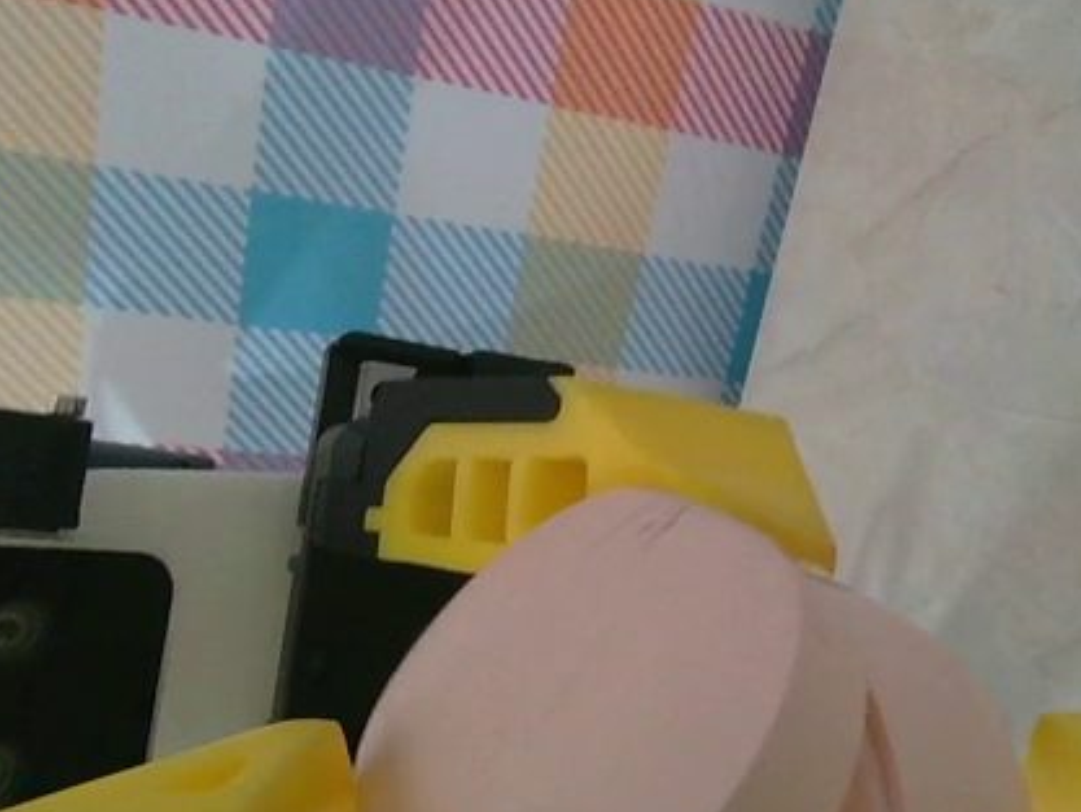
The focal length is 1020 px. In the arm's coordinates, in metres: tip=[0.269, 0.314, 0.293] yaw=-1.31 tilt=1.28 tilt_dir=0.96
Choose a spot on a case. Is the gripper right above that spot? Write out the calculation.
Case: at (631, 800)
Going straight down, the gripper lands at: (683, 769)
Error right in the picture ≈ 0.019 m, ignoring height (the point only appears left of the landing spot because of the viewpoint)
Error up in the picture ≈ -0.002 m
Picture right, in the arm's axes = (cos(yaw), sin(yaw)) = (cos(-1.31), sin(-1.31)) = (0.258, -0.966)
Picture up, in the arm's axes = (-sin(yaw), cos(yaw)) = (0.966, 0.258)
Move = error right × picture right + error up × picture up = 0.019 × (0.258, -0.966) + (-0.002) × (0.966, 0.258) = (0.003, -0.019) m
New position = tip + move = (0.269, 0.314) + (0.003, -0.019) = (0.272, 0.295) m
Distance to move = √(0.003² + (-0.019)²) = 0.019 m
Lined up (within 0.02 m)? 0.019 < 0.02, so yes
